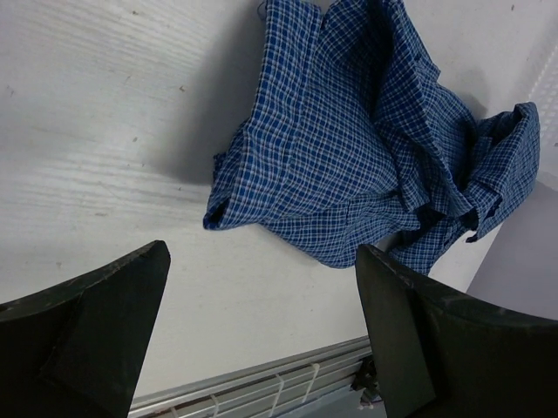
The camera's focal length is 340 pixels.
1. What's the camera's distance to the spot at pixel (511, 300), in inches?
29.3 inches
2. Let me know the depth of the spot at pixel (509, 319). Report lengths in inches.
2.7 inches
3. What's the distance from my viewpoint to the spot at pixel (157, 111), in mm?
210 millimetres
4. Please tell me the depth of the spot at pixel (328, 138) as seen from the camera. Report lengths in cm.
24.7 centimetres
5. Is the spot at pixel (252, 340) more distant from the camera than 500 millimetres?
no
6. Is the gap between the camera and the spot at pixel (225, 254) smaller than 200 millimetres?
no
